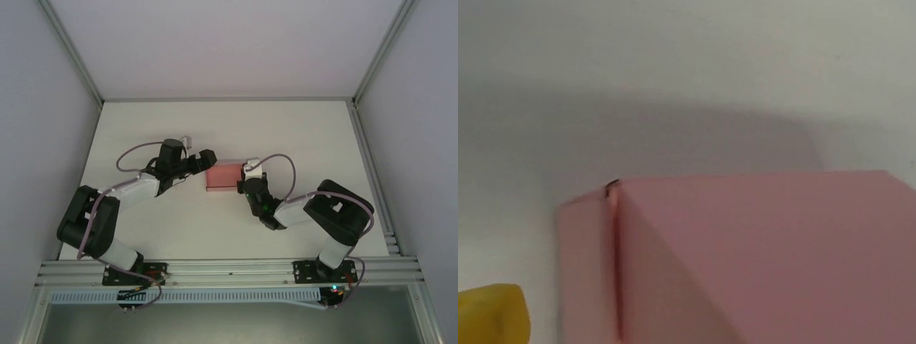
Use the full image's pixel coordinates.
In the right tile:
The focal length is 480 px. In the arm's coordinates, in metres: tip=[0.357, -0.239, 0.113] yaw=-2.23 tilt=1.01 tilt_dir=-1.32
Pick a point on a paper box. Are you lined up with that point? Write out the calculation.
Paper box: pixel (851, 291)
Spot straight below the gripper: (689, 302)
Offset right in the image ~ 0.039 m
Offset up in the image ~ 0.001 m
Image right, in the arm's axes = (cos(yaw), sin(yaw)) = (cos(-2.23), sin(-2.23)) = (-0.612, -0.790)
Image up, in the arm's axes = (-sin(yaw), cos(yaw)) = (0.790, -0.612)
Move = offset right * image right + offset up * image up = 0.039 * (-0.612, -0.790) + 0.001 * (0.790, -0.612) = (-0.023, -0.031) m
Target = tip + move = (0.357, -0.239) + (-0.023, -0.031) = (0.334, -0.270) m
Length of the move = sqrt((-0.023)**2 + (-0.031)**2) = 0.039 m
Lined up (within 0.02 m)? 0.039 >= 0.02, so no
